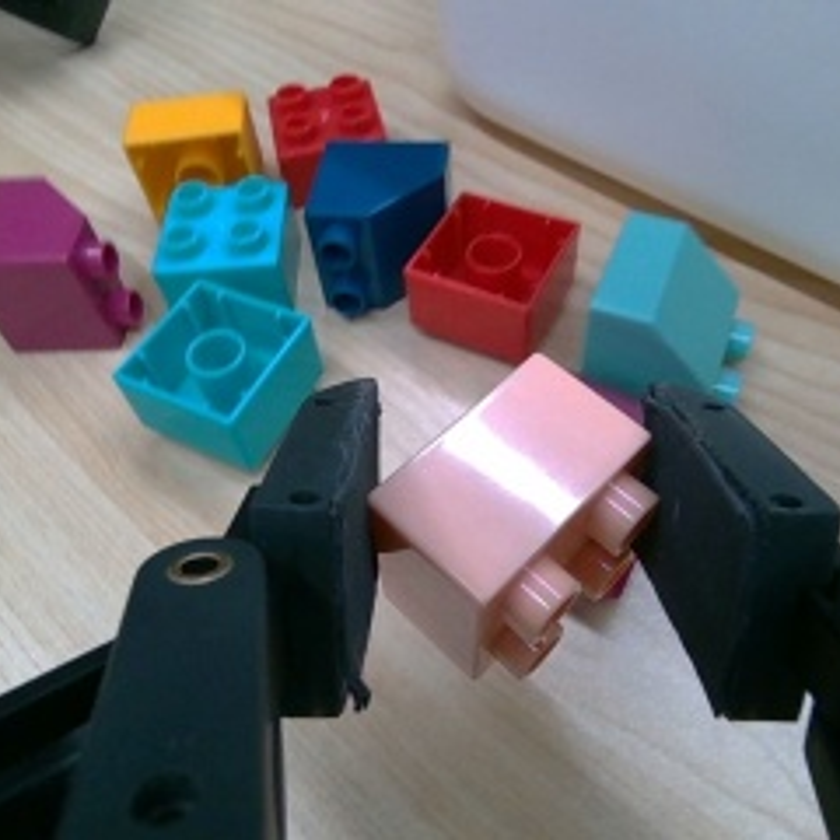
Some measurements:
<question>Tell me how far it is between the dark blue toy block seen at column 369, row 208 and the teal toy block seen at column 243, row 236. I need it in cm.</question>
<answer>~3.6 centimetres</answer>
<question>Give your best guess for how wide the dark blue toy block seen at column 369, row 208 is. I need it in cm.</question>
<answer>~3.0 centimetres</answer>
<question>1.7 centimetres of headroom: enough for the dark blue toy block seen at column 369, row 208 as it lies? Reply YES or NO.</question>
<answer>NO</answer>
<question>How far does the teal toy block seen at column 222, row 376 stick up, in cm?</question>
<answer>~2.4 centimetres</answer>
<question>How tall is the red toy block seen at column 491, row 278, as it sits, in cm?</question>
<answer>~2.4 centimetres</answer>
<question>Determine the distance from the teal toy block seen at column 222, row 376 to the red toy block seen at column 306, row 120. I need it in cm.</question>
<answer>~9.1 centimetres</answer>
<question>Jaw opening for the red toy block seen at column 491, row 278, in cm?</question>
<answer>~3.6 centimetres</answer>
